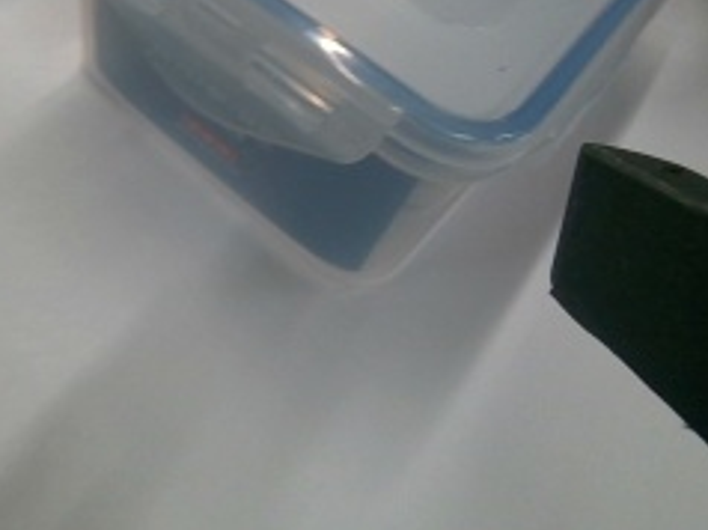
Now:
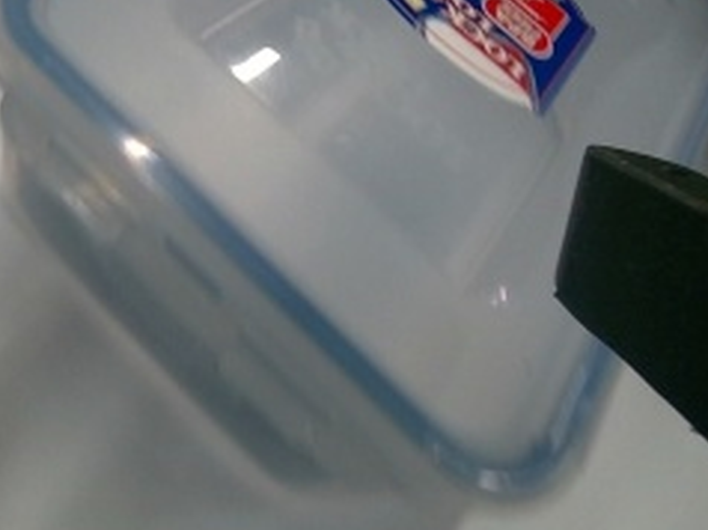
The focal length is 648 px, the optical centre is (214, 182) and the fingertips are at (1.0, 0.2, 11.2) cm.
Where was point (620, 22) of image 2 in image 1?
out of view
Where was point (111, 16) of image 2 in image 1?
out of view
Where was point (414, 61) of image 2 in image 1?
out of view
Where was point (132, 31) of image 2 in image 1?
out of view
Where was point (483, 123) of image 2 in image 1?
out of view
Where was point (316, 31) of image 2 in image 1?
out of view
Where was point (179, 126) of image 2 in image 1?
out of view
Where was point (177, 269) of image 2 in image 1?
[207, 20]
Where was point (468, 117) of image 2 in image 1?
out of view
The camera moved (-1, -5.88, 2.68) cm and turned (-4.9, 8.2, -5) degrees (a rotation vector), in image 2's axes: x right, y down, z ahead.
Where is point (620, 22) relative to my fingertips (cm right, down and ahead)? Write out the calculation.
Match in image 1: out of view, so can't triangulate
Depth by eye ≈ 16.3 cm
Right of the camera = (x − centre x) × depth / focal length = (620 − 214) × 16.3 / 648 = 10.2 cm
Down from the camera = (y − centre y) × depth / focal length = (22 − 182) × 16.3 / 648 = -4.0 cm
Offset = (right, down, depth) − fingertips = (10.2, -4.0, 16.3) − (1.0, 0.2, 11.2) = (9.2, -4.2, 5.1) cm
Is that point where the fingertips would close? no
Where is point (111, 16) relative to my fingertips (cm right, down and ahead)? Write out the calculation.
Match in image 1: out of view, so can't triangulate
Depth by eye ≈ 11.2 cm
Right of the camera = (x − centre x) × depth / focal length = (111 − 214) × 11.2 / 648 = -1.8 cm
Down from the camera = (y − centre y) × depth / focal length = (16 − 182) × 11.2 / 648 = -2.9 cm
Offset = (right, down, depth) − fingertips = (-1.8, -2.9, 11.2) − (1.0, 0.2, 11.2) = (-2.8, -3.1, 0.0) cm
Is that point where the fingertips would close? no
